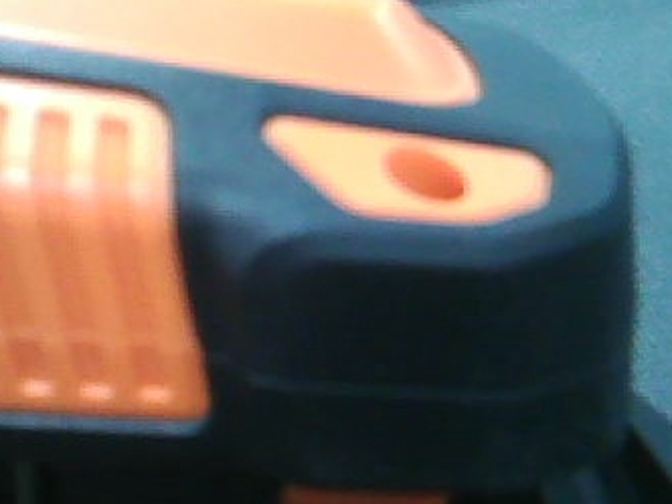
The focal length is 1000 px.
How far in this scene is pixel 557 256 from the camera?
64 mm

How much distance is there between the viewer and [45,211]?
0.06 meters

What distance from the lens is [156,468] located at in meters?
0.07

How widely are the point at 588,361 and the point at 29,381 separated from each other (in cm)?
3.7

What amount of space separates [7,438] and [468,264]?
0.112 feet

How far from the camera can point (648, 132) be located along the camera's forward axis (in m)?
0.43

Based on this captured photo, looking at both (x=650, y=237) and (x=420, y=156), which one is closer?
(x=420, y=156)

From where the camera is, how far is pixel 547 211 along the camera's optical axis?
0.07 meters

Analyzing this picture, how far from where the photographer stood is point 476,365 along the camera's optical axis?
2.60 inches

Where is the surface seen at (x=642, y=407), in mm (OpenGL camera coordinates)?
(27, -13, -93)

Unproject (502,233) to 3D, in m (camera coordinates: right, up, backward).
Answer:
(0.010, 0.001, -0.064)

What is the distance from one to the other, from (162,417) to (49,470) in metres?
0.04

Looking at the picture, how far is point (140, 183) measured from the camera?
0.214 feet

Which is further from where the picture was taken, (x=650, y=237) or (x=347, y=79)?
(x=650, y=237)

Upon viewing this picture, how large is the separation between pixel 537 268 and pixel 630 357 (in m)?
0.01

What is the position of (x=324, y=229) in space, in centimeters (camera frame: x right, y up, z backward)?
(-0.1, 0.1, -6.2)

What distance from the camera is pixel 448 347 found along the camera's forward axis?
0.214 ft

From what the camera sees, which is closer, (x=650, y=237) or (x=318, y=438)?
(x=318, y=438)

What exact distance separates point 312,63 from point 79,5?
19mm

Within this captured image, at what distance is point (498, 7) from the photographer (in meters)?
0.60

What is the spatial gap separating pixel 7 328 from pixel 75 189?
0.01 meters
